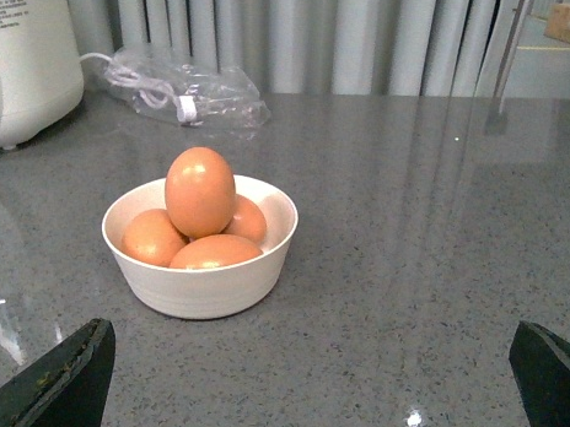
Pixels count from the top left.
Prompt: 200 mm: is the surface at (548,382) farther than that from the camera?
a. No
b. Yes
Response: a. No

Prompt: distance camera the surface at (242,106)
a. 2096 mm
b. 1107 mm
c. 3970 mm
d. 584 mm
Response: d. 584 mm

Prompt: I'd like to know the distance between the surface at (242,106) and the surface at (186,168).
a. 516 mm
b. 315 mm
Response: b. 315 mm

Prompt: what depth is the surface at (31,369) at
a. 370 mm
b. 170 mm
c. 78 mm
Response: c. 78 mm

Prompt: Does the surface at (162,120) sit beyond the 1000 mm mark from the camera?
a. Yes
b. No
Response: b. No

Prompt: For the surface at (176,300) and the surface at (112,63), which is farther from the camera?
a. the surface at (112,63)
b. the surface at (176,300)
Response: a. the surface at (112,63)

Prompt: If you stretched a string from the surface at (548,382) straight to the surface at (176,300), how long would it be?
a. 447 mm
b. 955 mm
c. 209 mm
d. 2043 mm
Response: c. 209 mm

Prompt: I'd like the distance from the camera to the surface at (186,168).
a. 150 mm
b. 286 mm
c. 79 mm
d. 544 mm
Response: b. 286 mm

